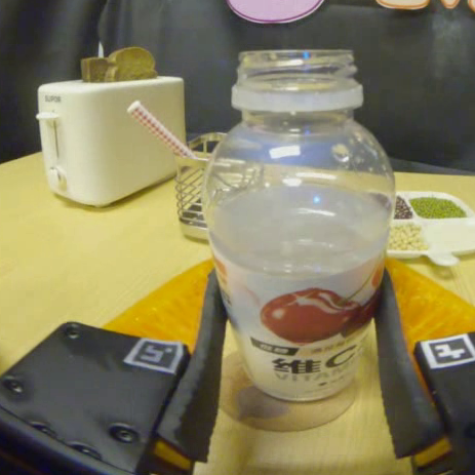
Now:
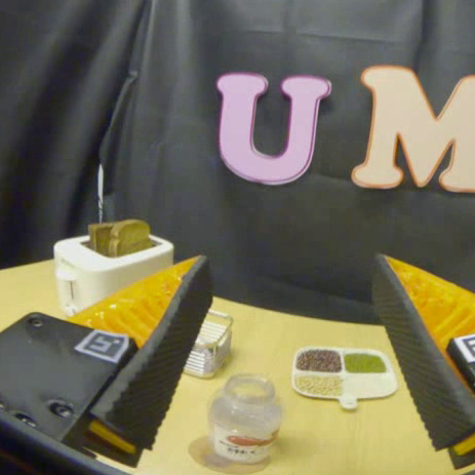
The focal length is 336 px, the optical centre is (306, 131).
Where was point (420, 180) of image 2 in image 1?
[448, 1]
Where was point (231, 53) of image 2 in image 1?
out of view
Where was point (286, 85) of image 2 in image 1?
out of view
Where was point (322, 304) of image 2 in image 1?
hidden
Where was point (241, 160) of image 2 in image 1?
[252, 4]
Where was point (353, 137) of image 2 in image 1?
out of view
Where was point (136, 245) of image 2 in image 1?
[139, 76]
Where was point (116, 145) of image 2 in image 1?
[115, 19]
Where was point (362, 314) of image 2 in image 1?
[403, 165]
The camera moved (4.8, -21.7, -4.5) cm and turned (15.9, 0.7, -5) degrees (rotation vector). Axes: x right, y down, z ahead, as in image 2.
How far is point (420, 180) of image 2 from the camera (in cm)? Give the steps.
In image 1: (448, 1)
Lens distortion: too large to triangulate
Estimated depth ≈ 69.8 cm
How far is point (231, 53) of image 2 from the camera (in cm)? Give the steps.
In image 1: out of view, so can't triangulate
Estimated depth ≈ 88.4 cm
